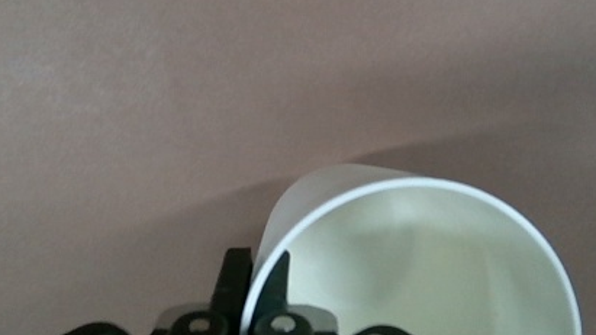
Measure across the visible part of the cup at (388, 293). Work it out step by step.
True span ≈ 8.0 cm
Edge pixels: (247, 297), (572, 290)
Span in the image = sqrt((572 - 247)^2 + (297 - 290)^2) = 325 px
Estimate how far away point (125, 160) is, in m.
0.235
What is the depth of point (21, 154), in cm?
23.4
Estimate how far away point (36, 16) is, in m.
0.234
